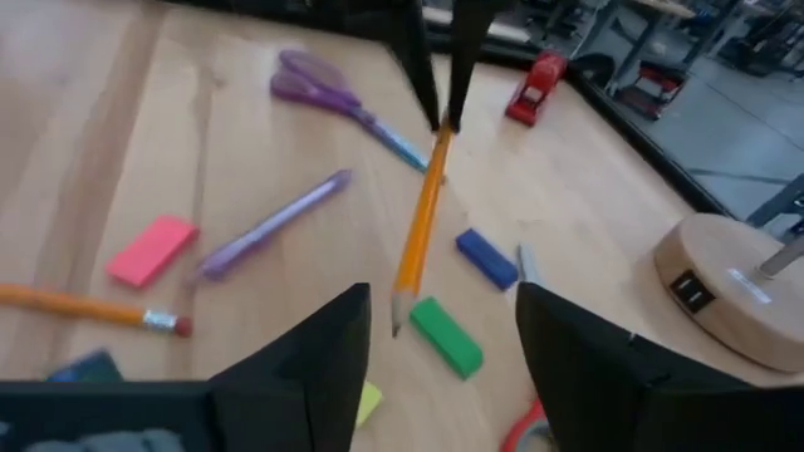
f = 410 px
Suppose a lens blur is added that grows stronger with distance from the camera. Which of the orange pencil located at (18, 295) or the blue eraser located at (479, 250) would be more blurred?
the blue eraser
In a depth map coloured red for near and blue for far, would the orange pencil located at (18, 295) be bluer than the blue eraser located at (479, 250)?
no
Hand placement for shoving the blue eraser located at (479, 250) toward the gripper: left or right side of it, from the camera's view?
right
From which side of the photo should a sideways-moving cover start so that the orange pencil located at (18, 295) stays visible longer than the blue eraser located at (479, 250), right or left?
right
I want a half-size crop that excludes the orange pencil located at (18, 295). Which half do I discard, right or left?
left
